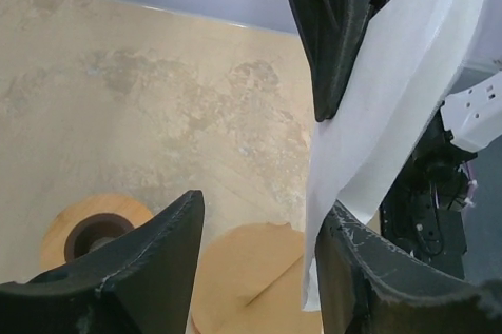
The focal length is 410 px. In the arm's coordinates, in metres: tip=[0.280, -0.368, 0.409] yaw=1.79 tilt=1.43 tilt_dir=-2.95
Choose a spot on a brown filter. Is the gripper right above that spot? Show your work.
Brown filter: pixel (246, 302)
Going straight down, the gripper lands at: (223, 299)
Gap right in the image ~ 0.016 m
Gap up in the image ~ -0.003 m
Image right, in the arm's axes = (cos(yaw), sin(yaw)) = (cos(1.79), sin(1.79)) = (-0.217, 0.976)
Image up, in the arm's axes = (-sin(yaw), cos(yaw)) = (-0.976, -0.217)
Move = gap right * image right + gap up * image up = 0.016 * (-0.217, 0.976) + (-0.003) * (-0.976, -0.217) = (-0.001, 0.016) m
Goal = tip + move = (0.280, -0.368) + (-0.001, 0.016) = (0.279, -0.352) m
Length of the move = sqrt((-0.001)**2 + 0.016**2) = 0.016 m
Lined up (within 0.02 m)? 0.016 < 0.02, so yes
